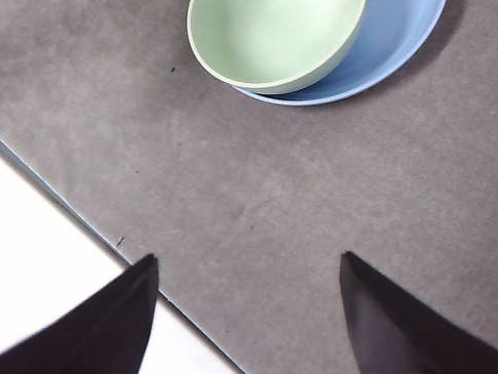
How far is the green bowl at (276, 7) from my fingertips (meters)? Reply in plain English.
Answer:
The green bowl sits 0.311 m from the gripper's fingertips.
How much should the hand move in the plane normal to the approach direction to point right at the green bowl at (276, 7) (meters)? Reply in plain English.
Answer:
The alignment correction needed for the green bowl at (276, 7) in the gripper's frame is 0.024 m right and 0.049 m up.
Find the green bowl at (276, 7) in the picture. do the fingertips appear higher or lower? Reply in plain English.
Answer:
In the picture, the fingertips appear lower than the green bowl at (276, 7).
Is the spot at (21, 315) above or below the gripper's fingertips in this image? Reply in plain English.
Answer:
The spot at (21, 315) appears below the gripper's fingertips in the image.
